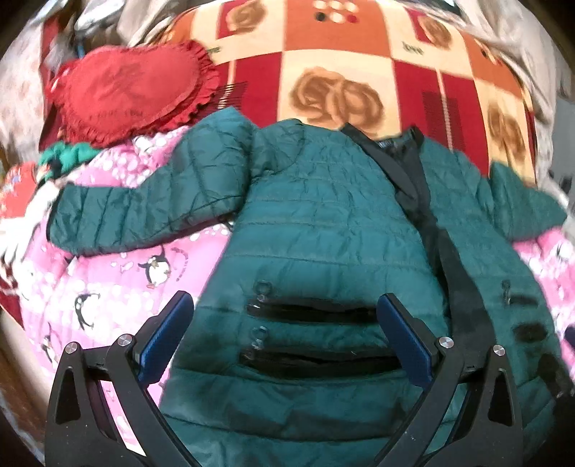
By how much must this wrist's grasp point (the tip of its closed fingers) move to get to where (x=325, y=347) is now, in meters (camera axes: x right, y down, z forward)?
(0.027, 0.040, 0.005)

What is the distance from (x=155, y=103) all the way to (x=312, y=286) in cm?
49.9

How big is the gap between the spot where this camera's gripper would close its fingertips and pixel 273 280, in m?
0.043

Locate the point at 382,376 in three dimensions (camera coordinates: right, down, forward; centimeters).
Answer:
(6.3, 9.0, 11.2)

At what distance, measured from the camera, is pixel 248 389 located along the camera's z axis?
0.113 m

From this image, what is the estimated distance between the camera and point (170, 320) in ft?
0.282

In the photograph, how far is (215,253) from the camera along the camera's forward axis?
0.218 metres

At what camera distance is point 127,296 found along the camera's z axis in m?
0.183

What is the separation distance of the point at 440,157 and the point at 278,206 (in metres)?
0.339

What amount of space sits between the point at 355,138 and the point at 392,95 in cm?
17.2

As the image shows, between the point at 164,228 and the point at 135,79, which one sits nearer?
the point at 164,228

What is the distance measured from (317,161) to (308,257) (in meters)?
0.191

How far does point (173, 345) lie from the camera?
85mm

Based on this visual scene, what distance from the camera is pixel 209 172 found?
9.15 inches

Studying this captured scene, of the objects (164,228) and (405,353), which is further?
(164,228)

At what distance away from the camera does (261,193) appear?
266mm

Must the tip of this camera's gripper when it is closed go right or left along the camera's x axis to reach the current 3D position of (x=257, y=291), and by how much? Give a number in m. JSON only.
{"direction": "left", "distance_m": 0.021}

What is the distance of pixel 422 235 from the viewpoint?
0.217 meters

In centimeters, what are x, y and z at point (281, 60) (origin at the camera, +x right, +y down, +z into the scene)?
(-0.6, -40.6, 39.7)

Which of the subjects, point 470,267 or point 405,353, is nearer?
point 405,353

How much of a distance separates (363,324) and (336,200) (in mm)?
158

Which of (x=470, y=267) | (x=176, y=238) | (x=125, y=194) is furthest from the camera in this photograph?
(x=125, y=194)

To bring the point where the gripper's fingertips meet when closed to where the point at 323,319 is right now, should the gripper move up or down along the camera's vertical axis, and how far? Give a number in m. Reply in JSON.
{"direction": "down", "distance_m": 0.026}

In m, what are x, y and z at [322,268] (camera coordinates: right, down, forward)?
(0.031, 0.027, 0.183)

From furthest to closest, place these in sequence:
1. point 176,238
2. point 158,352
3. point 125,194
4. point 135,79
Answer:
point 135,79, point 125,194, point 176,238, point 158,352

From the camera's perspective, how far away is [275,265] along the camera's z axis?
0.603ft

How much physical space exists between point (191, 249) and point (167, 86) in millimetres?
428
